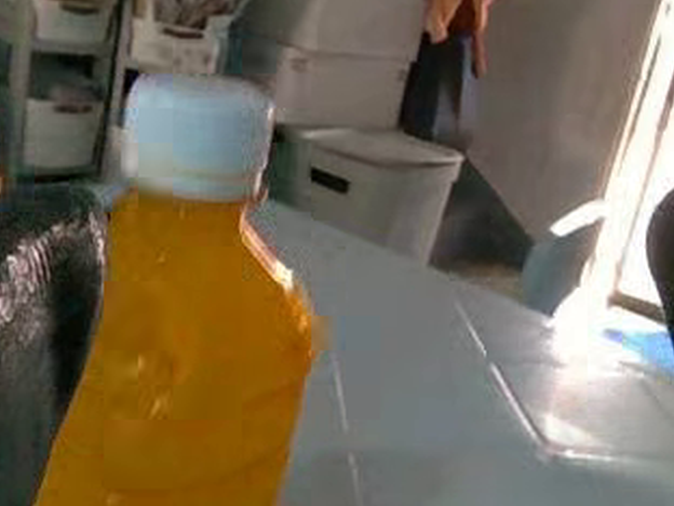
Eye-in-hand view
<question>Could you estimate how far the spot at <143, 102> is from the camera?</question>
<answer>Looks like 15.8 cm.</answer>
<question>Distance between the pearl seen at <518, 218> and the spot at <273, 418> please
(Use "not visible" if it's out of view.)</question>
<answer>not visible</answer>
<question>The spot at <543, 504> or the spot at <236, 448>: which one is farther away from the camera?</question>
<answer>My answer is the spot at <543, 504>.</answer>
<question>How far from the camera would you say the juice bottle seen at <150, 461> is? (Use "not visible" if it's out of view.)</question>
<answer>The depth is 16.4 cm.</answer>
